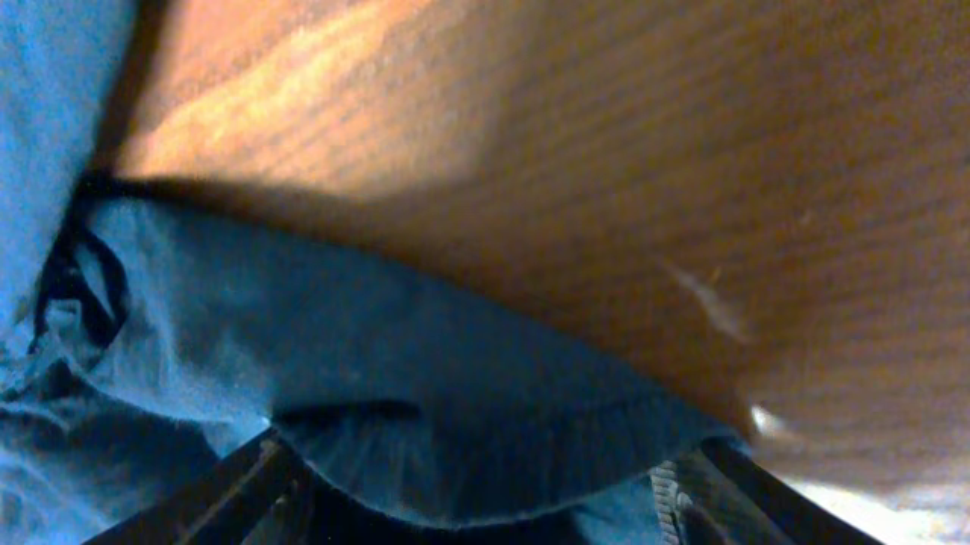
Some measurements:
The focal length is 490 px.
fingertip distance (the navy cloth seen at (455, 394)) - 1.2 centimeters
